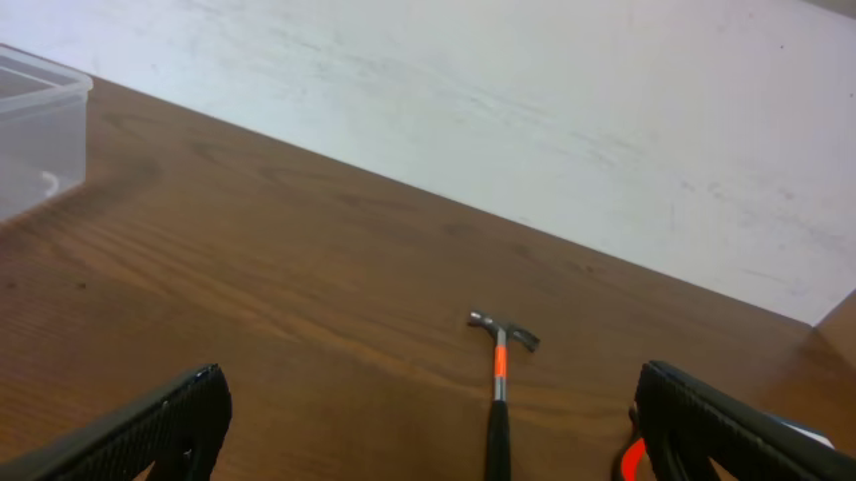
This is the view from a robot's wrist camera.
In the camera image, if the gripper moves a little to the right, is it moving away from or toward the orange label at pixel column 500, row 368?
Toward
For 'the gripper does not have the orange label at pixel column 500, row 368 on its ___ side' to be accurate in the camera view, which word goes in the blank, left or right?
Left
